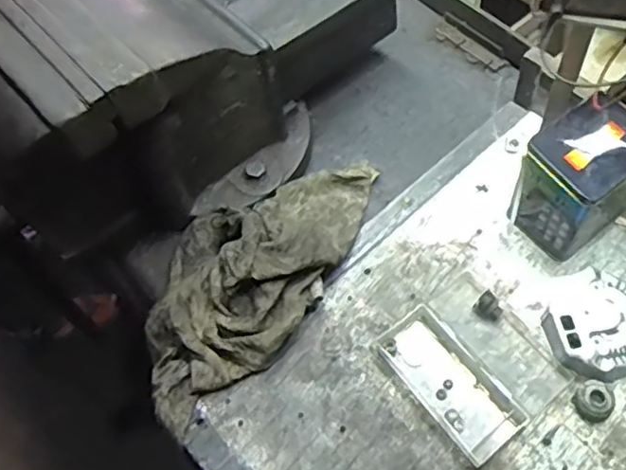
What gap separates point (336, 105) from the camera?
2.948ft

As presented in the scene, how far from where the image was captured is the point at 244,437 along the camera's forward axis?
25.76 inches

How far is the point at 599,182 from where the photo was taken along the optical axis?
60.1cm

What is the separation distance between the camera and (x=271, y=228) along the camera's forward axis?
0.709 meters

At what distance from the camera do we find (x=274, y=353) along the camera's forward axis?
0.691 m

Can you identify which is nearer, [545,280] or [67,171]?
[67,171]

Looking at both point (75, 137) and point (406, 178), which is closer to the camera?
point (75, 137)

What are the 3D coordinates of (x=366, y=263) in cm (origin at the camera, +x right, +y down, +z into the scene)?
(6.6, 3.3, 74.0)

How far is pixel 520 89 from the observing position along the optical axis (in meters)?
0.825

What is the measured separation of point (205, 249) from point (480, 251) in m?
0.320

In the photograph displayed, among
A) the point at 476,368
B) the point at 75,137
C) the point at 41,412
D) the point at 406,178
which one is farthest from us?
the point at 41,412

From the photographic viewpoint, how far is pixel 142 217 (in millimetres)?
765

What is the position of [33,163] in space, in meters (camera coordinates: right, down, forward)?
(-0.244, -0.065, 0.600)

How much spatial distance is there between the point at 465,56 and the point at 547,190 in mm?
300

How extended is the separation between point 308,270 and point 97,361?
1122 millimetres

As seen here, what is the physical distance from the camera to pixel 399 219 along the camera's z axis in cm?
76.8

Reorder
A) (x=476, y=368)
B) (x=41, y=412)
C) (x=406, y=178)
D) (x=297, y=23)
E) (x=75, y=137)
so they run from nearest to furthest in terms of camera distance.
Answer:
(x=75, y=137) < (x=476, y=368) < (x=297, y=23) < (x=406, y=178) < (x=41, y=412)

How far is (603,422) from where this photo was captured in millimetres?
620

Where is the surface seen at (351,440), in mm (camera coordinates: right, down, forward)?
(41, 203, 640)

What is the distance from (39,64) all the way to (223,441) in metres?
0.392

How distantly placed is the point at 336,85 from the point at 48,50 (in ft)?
1.349

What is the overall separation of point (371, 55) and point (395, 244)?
340 millimetres

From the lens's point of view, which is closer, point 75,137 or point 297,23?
point 75,137
